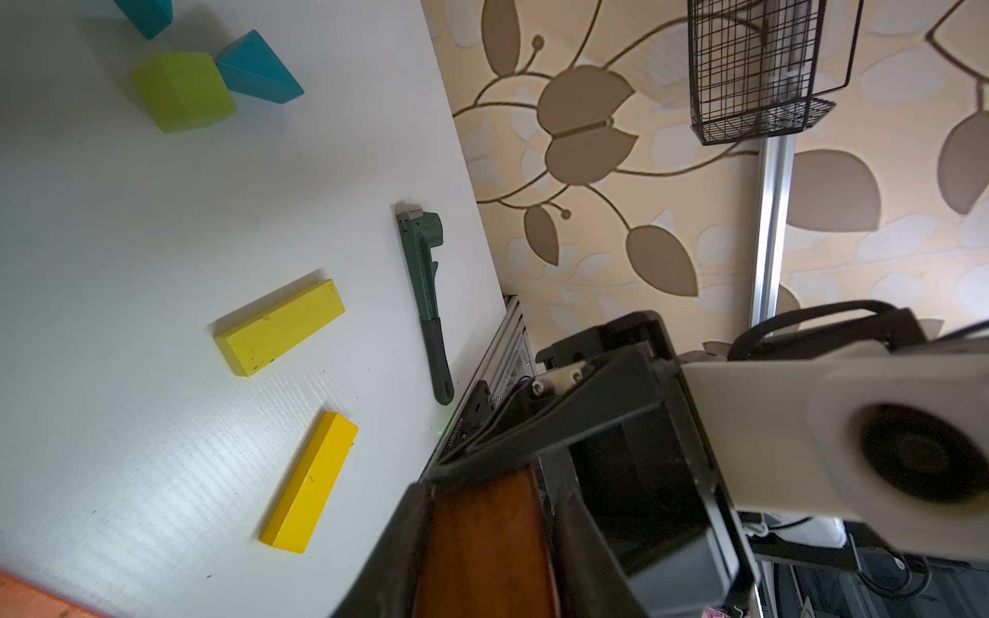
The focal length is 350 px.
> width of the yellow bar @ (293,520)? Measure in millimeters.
About 32 millimeters across.
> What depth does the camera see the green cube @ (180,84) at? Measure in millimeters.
187 millimeters.
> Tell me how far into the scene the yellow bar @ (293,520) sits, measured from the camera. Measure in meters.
Roughly 0.245 meters from the viewpoint.
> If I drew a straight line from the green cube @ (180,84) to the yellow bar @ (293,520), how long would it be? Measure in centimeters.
Roughly 26.3 centimeters in a straight line.
